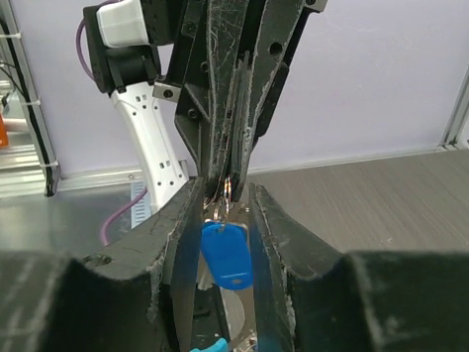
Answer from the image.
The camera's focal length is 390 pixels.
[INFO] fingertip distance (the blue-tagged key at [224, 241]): 0.03 meters
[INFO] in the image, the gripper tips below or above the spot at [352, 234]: above
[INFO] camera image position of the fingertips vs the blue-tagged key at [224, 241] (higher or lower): higher
